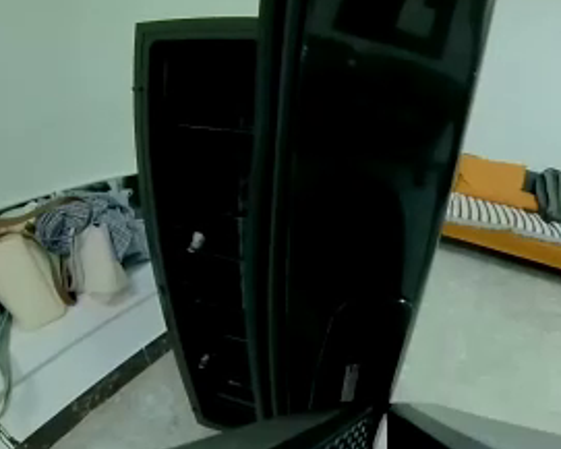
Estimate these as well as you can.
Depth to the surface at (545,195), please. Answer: 173cm.
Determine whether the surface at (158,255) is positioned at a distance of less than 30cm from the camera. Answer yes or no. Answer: No.
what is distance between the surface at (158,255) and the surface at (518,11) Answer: 274cm.
